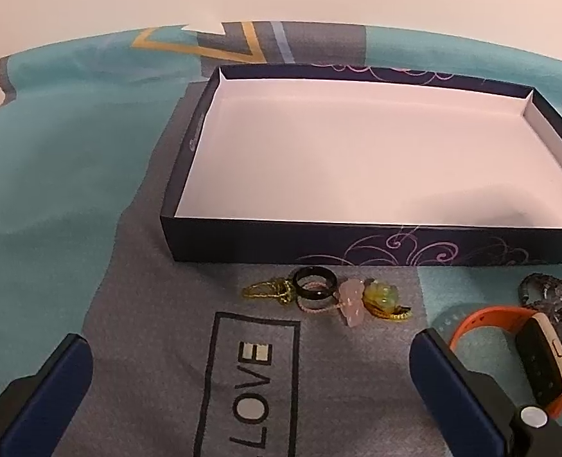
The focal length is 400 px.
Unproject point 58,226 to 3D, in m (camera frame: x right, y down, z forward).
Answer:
(-0.140, -0.001, 0.221)

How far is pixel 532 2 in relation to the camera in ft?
1.019

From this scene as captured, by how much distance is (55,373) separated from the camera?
0.081 m

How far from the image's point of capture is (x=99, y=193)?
0.791 ft

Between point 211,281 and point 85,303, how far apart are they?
0.067 m

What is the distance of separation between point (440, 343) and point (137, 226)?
17.9 cm

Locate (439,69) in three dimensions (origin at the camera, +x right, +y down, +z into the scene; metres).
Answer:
(0.165, -0.162, 0.360)

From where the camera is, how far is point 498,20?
333 millimetres

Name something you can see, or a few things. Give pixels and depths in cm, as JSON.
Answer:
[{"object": "orange-strapped watch", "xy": [523, 345], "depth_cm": 15.6}, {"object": "patterned cloth", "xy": [247, 452], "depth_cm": 13.6}, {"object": "empty dark blue box", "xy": [401, 248], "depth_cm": 19.1}]

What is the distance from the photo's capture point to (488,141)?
0.935 feet

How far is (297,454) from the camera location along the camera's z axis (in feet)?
0.448

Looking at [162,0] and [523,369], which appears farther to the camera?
[162,0]

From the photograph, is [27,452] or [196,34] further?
[196,34]

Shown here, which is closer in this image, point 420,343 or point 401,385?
point 420,343

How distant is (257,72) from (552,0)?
342 mm

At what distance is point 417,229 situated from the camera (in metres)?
0.181

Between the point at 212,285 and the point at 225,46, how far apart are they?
0.276 metres

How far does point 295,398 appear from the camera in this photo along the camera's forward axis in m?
0.154
